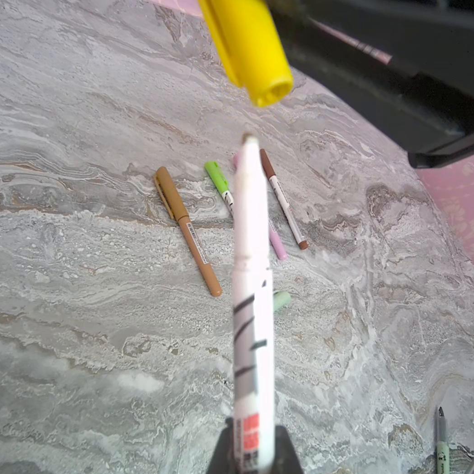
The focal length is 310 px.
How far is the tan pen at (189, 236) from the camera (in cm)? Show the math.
Physical size ~ 13.5 cm
Endpoints: (158, 170), (217, 296)
Size in pixels = sqrt((217 - 158)**2 + (296 - 170)**2) = 139 px
Depth = focal length * physical size / size in pixels = 310 * 13.5 / 139 = 30.1 cm
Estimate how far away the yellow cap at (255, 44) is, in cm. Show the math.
Physical size ~ 1.4 cm
Endpoints: (220, 57), (278, 36)
Size in pixels = sqrt((278 - 220)**2 + (57 - 36)**2) = 62 px
Depth = focal length * physical size / size in pixels = 310 * 1.4 / 62 = 7.0 cm
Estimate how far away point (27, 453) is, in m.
0.184
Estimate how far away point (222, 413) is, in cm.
24.8
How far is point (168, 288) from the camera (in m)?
0.273
